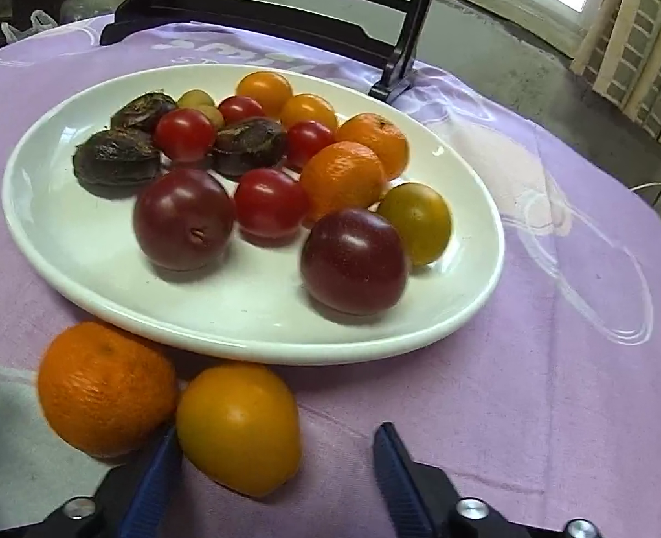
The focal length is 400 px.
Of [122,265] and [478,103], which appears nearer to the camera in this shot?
[122,265]

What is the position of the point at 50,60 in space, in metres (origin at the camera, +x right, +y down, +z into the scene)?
(-0.282, -0.240, 0.308)

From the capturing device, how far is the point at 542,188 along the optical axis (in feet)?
1.024

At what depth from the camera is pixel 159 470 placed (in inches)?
3.36

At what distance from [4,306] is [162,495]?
0.366ft

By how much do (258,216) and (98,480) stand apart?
0.119 metres

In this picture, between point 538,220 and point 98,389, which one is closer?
point 98,389

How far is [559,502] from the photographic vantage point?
0.132 metres

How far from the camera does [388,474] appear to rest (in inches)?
3.94

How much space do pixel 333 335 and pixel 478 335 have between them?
8.1 centimetres

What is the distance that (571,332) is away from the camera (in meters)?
0.204

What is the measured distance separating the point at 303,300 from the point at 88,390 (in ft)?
0.305

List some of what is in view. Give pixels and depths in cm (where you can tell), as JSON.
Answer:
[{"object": "purple cloth", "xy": [568, 407], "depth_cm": 16.8}, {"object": "plate", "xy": [63, 251]}, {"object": "smooth yellow fruit", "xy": [239, 426], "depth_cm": 9.8}]

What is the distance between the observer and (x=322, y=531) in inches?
4.22

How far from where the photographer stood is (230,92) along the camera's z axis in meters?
0.269

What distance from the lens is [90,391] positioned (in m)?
0.088

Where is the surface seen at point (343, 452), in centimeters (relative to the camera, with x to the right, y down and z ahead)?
(0.6, 6.3, 12.9)

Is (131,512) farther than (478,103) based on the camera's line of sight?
No
